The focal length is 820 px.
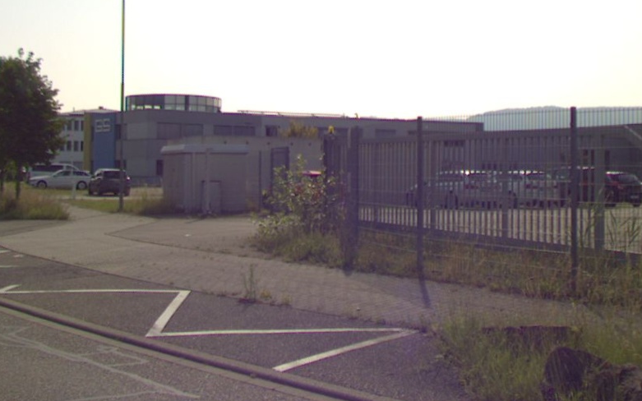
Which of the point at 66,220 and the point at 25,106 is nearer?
the point at 66,220

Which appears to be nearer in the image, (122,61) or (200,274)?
(200,274)

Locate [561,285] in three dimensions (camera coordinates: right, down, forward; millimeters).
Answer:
(2840, 964, 9730)

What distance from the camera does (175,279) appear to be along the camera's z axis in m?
11.6

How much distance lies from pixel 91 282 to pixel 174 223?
529 inches

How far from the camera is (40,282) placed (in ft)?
37.7

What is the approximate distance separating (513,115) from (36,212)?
22.2 meters

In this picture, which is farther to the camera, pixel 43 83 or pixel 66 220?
pixel 43 83

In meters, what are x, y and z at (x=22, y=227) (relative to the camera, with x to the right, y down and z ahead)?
(-8.88, 0.74, 24.79)

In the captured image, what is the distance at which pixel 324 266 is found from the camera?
41.0 feet

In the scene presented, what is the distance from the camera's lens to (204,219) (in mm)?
25201

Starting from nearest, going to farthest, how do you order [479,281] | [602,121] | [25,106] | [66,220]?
1. [602,121]
2. [479,281]
3. [66,220]
4. [25,106]

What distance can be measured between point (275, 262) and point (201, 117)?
65.8 metres

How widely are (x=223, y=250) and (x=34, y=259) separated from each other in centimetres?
336

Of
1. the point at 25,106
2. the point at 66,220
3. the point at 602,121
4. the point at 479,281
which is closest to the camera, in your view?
the point at 602,121

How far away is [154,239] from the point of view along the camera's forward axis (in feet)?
62.1

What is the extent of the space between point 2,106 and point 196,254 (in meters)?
16.1

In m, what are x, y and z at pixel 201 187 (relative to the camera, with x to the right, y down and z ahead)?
(-3.97, -0.43, 27.56)

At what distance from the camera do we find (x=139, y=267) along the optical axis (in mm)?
13202

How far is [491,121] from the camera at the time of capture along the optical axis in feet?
33.3

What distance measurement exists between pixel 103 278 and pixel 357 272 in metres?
3.63

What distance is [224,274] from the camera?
1189cm

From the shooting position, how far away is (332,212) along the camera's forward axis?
1800 cm
